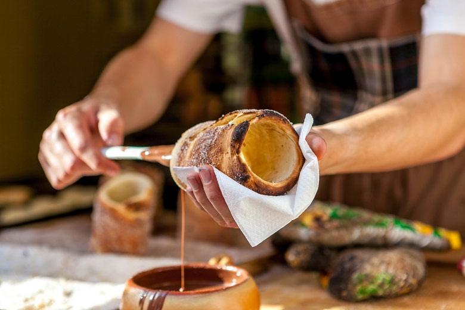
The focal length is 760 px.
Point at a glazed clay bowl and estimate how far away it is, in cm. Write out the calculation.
Pixel: (196, 290)
Edge pixels: (124, 291), (257, 288)
Size in the image = sqrt((257 - 124)^2 + (291 - 288)^2) = 133 px
Real size: about 16.1 cm
Depth = focal length * real size / size in the image = 760 * 16.1 / 133 = 92.0 cm
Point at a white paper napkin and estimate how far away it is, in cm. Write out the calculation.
Pixel: (267, 207)
Edge pixels: (231, 211), (319, 174)
Size in the image = sqrt((319 - 231)^2 + (211 - 174)^2) = 95 px
Real size: about 10.9 cm
Depth = focal length * real size / size in the image = 760 * 10.9 / 95 = 87.2 cm
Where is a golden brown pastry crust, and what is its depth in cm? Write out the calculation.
Pixel: (245, 150)
Edge pixels: (176, 143), (302, 156)
Size in the image = sqrt((302 - 176)^2 + (156 - 143)^2) = 127 px
Real size: about 15.1 cm
Depth = focal length * real size / size in the image = 760 * 15.1 / 127 = 90.4 cm
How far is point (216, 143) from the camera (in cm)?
89.8
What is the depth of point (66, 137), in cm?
123.4
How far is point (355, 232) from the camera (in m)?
1.185
